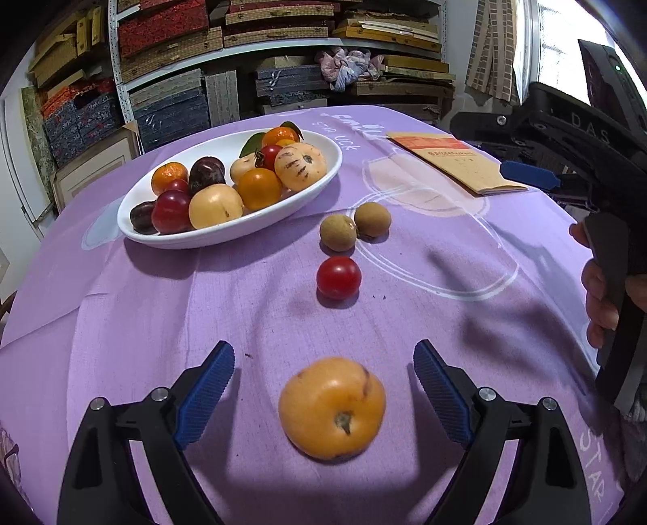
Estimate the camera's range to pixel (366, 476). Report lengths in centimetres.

8.7

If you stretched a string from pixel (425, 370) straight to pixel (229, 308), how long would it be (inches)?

4.8

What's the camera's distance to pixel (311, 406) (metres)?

0.087

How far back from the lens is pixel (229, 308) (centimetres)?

15.4

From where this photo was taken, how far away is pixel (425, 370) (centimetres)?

9.9

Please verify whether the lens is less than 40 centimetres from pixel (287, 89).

No.

